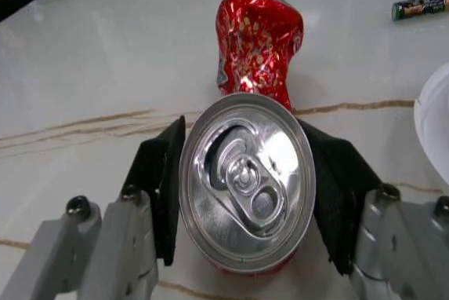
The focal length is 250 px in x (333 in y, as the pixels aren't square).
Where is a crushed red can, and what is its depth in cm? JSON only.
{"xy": [258, 27], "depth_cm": 13.6}
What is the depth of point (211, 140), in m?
0.107
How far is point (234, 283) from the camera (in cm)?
10.8
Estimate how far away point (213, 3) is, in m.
0.288
